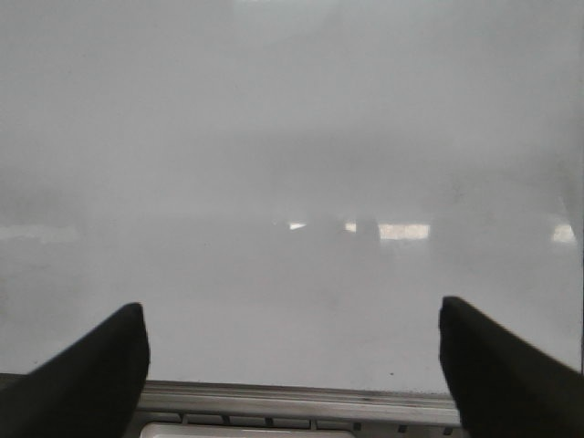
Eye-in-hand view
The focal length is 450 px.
(1) aligned with the bare whiteboard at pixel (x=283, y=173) within 0.98 inches? Yes or no?
Solution: Yes.
